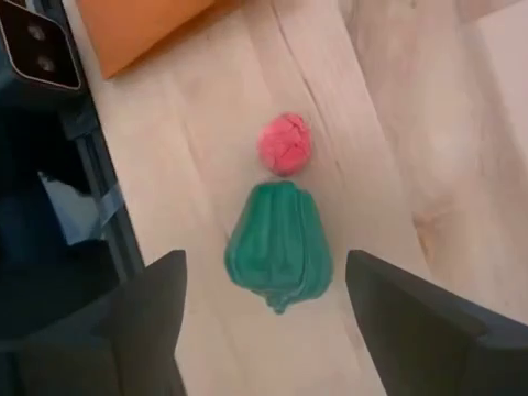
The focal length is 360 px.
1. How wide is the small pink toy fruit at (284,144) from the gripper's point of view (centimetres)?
2.6 cm or so.
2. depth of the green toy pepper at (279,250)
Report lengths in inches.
Looks like 5.9 in.
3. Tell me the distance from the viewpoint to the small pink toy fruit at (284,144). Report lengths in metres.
Somewhere near 0.172 m.
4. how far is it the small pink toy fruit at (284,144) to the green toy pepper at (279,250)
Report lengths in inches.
Best guess: 2.1 in.
